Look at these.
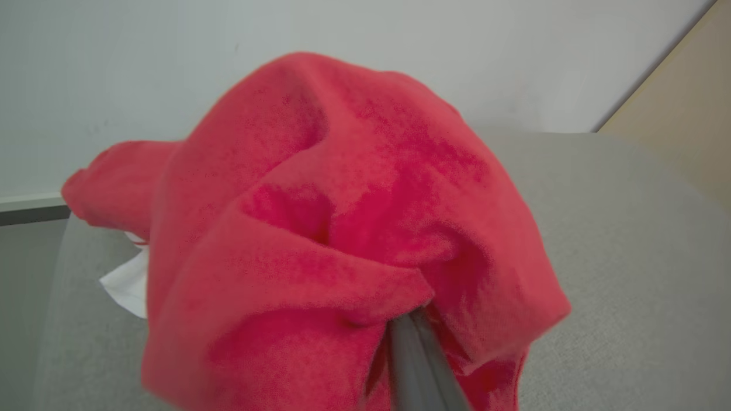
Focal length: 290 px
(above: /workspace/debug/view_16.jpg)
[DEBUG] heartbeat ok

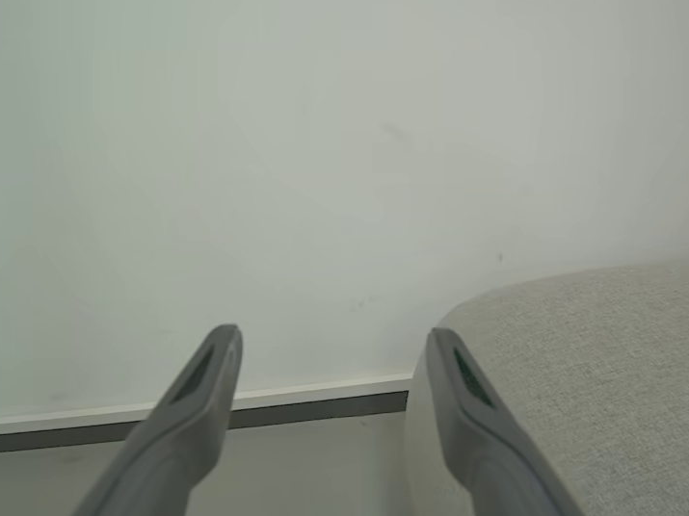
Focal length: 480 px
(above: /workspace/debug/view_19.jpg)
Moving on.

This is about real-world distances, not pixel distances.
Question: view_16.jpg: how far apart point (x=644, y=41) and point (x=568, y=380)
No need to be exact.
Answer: 1.01 m

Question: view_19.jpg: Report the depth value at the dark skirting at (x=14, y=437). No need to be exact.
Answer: 0.69 m

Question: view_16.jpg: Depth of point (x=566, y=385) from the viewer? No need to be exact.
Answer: 0.19 m

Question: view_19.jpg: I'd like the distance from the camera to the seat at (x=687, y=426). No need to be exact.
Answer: 0.23 m

